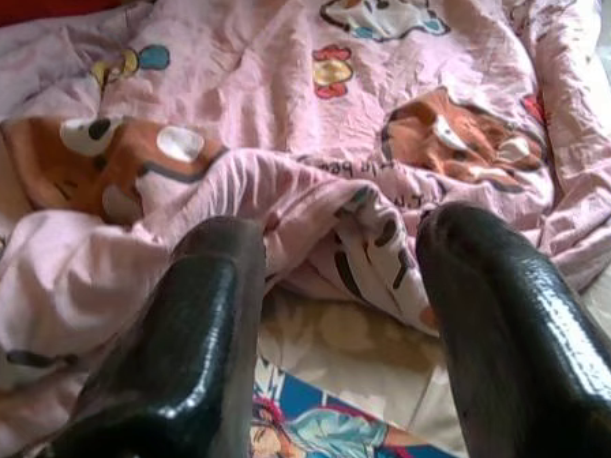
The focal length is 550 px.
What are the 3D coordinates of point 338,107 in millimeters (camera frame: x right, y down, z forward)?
(45, -156, 710)

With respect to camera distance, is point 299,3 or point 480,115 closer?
point 480,115

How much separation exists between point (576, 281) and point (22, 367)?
473mm

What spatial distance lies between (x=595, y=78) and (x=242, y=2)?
53.7cm

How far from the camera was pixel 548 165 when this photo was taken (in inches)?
24.71

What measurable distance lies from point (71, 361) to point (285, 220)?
20.4 centimetres

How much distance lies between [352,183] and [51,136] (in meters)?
0.290

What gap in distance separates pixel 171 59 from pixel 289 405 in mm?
508

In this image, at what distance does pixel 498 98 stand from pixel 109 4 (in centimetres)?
62.4

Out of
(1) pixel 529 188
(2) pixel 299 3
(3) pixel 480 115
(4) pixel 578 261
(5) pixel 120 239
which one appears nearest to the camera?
(5) pixel 120 239

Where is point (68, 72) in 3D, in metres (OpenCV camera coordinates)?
(-0.310, -0.204, 0.746)

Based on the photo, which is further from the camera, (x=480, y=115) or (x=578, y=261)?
(x=480, y=115)

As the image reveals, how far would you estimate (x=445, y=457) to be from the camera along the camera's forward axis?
38.7cm

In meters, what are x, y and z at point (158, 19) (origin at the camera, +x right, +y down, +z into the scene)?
(-0.203, -0.292, 0.791)

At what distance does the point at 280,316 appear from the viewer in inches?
19.39

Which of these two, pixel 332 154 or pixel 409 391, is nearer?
pixel 409 391

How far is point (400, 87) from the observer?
74.2 centimetres

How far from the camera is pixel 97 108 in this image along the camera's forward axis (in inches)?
27.05

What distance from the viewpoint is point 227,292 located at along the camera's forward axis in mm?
71

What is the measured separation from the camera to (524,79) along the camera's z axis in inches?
29.23

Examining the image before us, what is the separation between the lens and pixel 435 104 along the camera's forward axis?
693 mm

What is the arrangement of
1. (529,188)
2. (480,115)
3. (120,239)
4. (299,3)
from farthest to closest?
1. (299,3)
2. (480,115)
3. (529,188)
4. (120,239)

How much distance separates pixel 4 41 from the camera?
0.738 m
